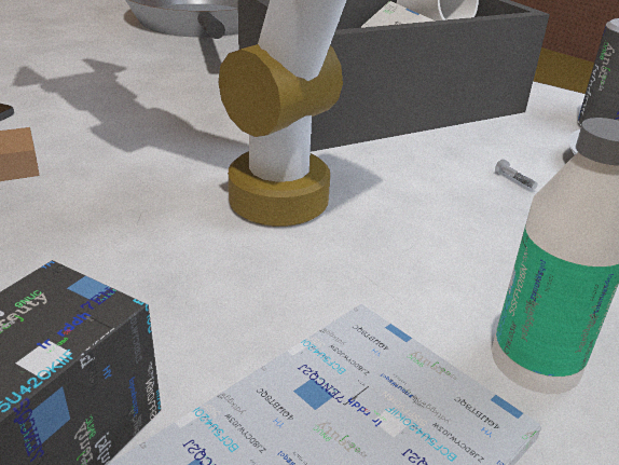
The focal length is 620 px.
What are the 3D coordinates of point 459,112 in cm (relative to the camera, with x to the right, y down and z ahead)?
(17.4, -13.8, 70.9)

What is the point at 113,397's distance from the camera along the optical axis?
31.5 centimetres

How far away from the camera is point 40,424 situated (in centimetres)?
27.4

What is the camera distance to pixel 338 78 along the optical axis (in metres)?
0.49

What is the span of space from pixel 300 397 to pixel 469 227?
0.819ft

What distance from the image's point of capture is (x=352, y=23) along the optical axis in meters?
0.80

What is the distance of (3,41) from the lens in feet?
2.91

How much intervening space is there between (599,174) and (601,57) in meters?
0.44

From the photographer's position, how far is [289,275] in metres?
0.47

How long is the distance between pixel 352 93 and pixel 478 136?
0.542 feet

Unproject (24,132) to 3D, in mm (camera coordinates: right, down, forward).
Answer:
(-268, -95, 589)

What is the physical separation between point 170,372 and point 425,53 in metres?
0.43

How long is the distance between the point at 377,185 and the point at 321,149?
0.288ft

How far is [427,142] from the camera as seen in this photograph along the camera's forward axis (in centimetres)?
67.2

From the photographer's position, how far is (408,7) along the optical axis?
0.77 meters

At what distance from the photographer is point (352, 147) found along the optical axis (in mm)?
655

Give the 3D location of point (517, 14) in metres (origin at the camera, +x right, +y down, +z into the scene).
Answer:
(0.233, -0.244, 0.683)
